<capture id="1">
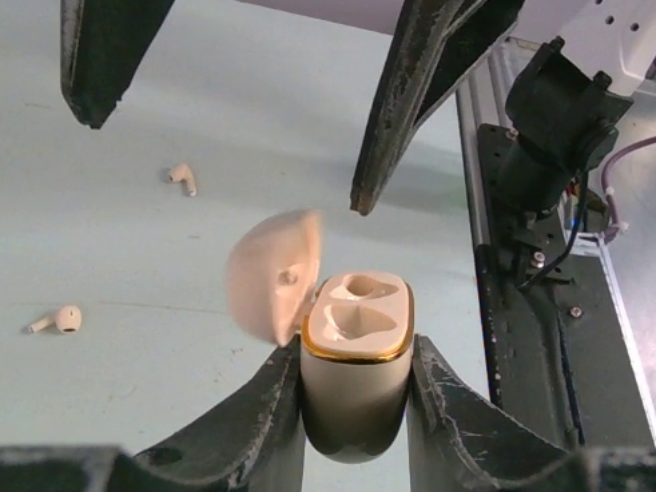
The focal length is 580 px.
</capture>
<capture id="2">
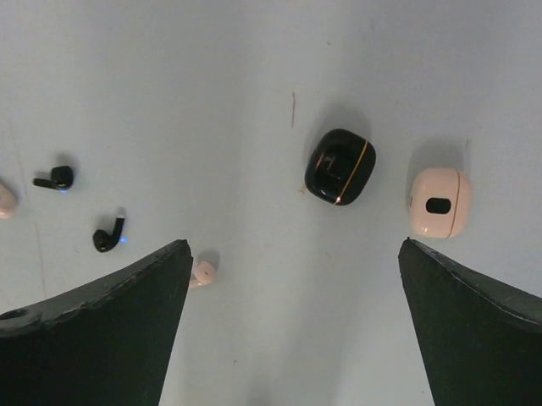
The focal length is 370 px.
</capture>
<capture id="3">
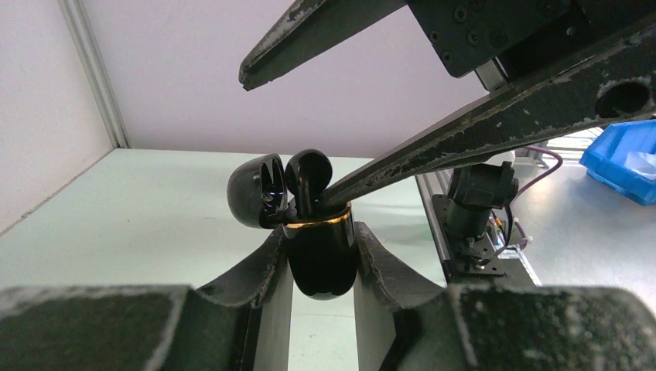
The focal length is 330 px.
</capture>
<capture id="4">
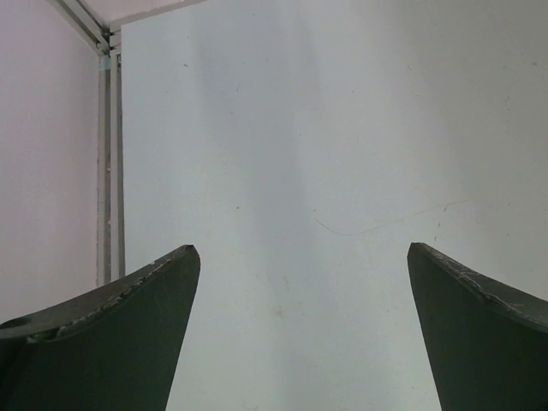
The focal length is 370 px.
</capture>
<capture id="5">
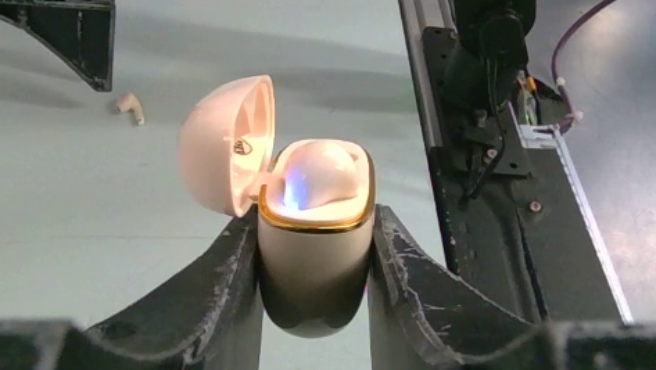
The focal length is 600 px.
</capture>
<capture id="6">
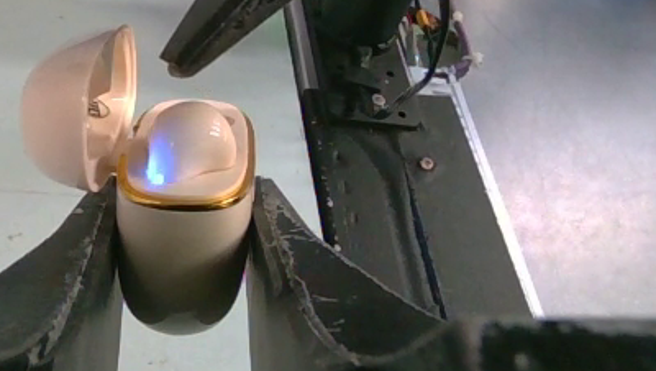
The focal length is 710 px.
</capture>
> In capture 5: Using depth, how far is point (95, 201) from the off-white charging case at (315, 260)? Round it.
37 cm.
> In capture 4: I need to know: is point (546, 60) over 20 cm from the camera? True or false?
True.
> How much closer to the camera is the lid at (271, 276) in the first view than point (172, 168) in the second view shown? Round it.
17 cm.
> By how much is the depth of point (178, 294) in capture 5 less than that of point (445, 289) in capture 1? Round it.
37 cm.
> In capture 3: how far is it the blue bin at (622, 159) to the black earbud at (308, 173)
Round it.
90 cm.
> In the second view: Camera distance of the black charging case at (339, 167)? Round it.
26 cm.
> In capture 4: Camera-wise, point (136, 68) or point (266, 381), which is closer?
Point (266, 381).
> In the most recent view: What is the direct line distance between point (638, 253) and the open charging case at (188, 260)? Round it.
48 cm.
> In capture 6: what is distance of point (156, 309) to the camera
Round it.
11 cm.
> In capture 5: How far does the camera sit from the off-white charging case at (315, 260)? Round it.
11 cm.
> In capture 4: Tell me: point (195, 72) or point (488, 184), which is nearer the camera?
Point (488, 184).
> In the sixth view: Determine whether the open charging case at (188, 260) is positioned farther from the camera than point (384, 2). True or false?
False.
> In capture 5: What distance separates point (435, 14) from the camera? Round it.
65 cm.
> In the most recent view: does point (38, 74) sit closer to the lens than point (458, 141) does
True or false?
True.
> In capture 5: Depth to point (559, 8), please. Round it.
70 cm.
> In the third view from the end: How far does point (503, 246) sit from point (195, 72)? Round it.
44 cm.
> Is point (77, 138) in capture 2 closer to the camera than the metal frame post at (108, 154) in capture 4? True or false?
True.
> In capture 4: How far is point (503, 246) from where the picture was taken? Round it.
35 cm.
